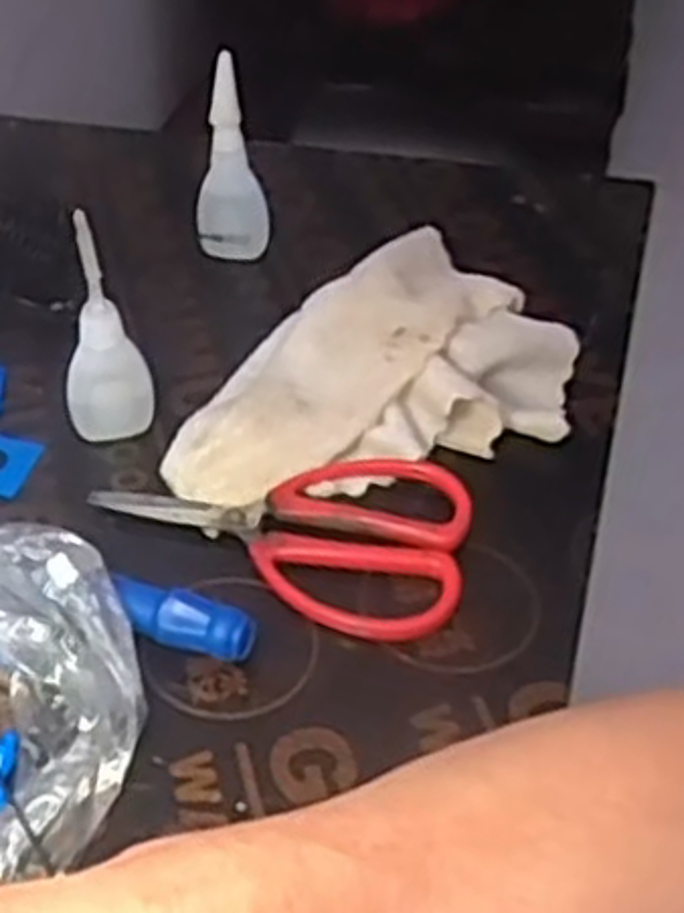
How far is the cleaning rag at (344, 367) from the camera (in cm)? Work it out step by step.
Edge pixels: (175, 435), (578, 353)
True size parallel to the image plane ≈ 17.2 cm
Apparent size = √((578 − 175)² + (435 − 353)²) = 411 px
Focal length ≈ 1260 px
Depth = focal length × true size / apparent size = 1260 × 17.2 / 411 = 52.7 cm
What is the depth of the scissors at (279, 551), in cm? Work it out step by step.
Edge pixels: (88, 501), (472, 501)
True size parallel to the image plane ≈ 15.2 cm
Apparent size = 472 − 88 = 384 px
Depth = focal length × true size / apparent size = 1260 × 15.2 / 384 = 49.9 cm
